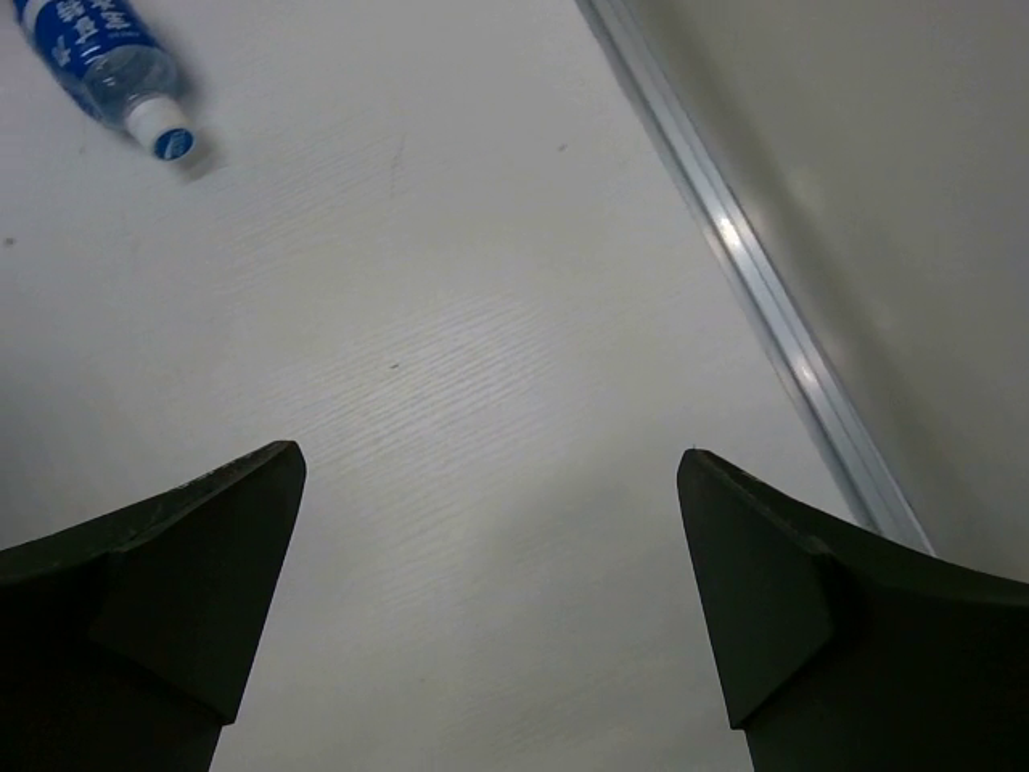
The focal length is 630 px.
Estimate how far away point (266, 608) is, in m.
0.132
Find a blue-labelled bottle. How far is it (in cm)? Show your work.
Position in the image: (94, 53)
Endpoints: (74, 102), (153, 36)
Size in pixels = sqrt((153 - 74)**2 + (102 - 36)**2) = 103 px
True size ~ 6.1 cm
Depth = focal length * true size / size in pixels = 630 * 6.1 / 103 = 37.3 cm
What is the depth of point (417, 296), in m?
0.367
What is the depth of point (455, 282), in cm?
36.6
